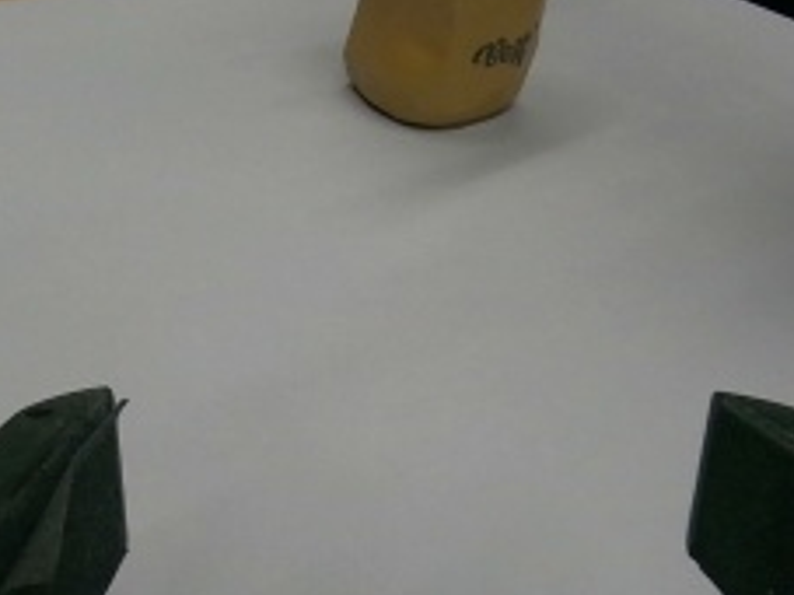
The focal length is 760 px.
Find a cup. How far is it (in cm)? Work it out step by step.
Location: (449, 47)
Edges: (344, 54), (533, 54)
Size in the image = 533 - 344 = 189 px
Real size ~ 8.2 cm
Distance from the camera = focal length * real size / size in the image = 760 * 8.2 / 189 = 33.0 cm
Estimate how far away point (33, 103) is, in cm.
30.7
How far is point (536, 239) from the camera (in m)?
0.284
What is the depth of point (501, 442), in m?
0.210
